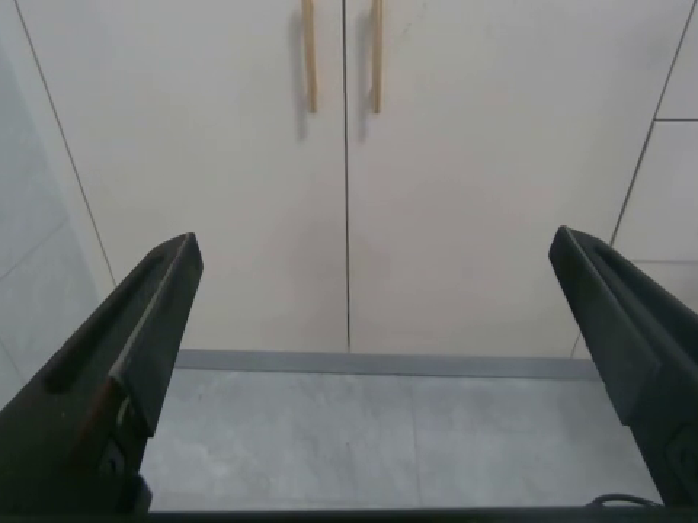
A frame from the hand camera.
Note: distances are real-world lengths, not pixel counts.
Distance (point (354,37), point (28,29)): 38.8 centimeters.
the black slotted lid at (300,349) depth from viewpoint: Black slotted lid not visible.
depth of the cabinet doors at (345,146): 64.8 centimeters.
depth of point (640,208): 69.7 centimeters.
